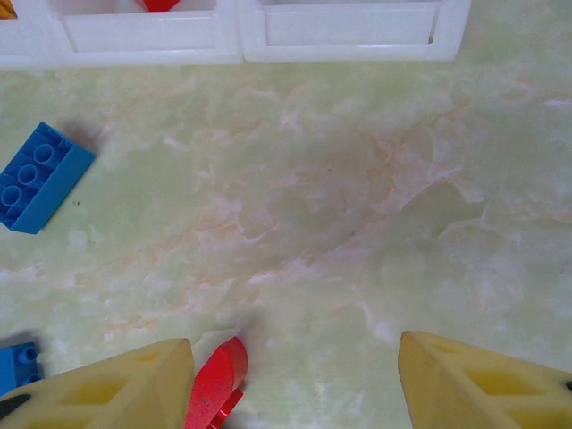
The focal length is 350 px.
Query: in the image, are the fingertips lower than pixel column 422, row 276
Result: Yes.
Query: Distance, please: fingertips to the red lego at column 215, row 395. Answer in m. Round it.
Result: Looks like 0.10 meters.
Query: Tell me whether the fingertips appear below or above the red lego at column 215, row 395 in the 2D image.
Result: In the 2D image, the fingertips are above the red lego at column 215, row 395.
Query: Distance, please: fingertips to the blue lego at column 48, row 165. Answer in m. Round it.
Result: Looks like 0.21 meters.
